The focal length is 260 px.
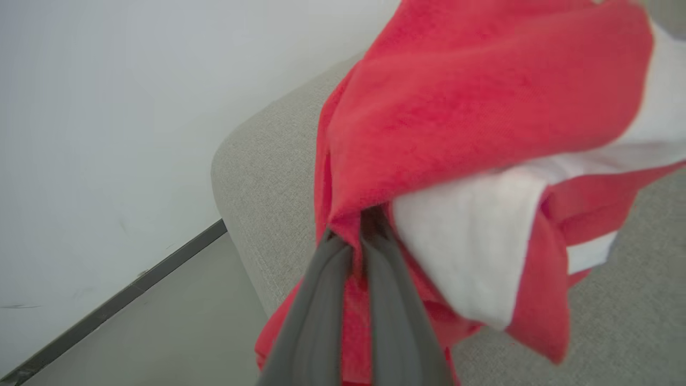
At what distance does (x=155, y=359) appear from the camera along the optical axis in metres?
0.487

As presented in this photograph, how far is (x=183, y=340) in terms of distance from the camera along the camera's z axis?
0.500 m

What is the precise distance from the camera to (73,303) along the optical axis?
60.0 cm

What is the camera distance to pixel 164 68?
0.491 m

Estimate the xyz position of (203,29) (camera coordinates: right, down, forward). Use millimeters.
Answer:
(-261, -306, 492)

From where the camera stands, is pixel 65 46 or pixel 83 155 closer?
pixel 65 46

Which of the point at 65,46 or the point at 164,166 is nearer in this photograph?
the point at 65,46

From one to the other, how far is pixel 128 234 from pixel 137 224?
38 mm

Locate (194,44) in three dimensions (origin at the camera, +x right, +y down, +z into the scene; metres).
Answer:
(-0.282, -0.279, 0.498)

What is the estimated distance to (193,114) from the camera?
22.56 inches

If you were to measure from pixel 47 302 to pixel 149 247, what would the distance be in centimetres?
25.8

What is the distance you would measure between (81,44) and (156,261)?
464 mm

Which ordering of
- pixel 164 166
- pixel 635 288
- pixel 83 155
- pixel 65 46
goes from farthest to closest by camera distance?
pixel 164 166
pixel 83 155
pixel 65 46
pixel 635 288

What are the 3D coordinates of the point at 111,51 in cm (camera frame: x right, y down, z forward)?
(-38.9, -23.5, 43.0)

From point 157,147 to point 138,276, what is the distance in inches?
12.24

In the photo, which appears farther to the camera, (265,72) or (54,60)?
(265,72)

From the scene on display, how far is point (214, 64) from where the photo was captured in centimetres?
53.9

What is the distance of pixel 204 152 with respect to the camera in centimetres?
63.9

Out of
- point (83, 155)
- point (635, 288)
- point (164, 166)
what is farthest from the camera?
point (164, 166)

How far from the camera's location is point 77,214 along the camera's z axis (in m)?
0.542

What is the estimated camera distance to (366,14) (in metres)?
0.677

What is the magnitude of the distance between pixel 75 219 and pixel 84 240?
0.068m

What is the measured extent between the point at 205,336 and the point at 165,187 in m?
0.356
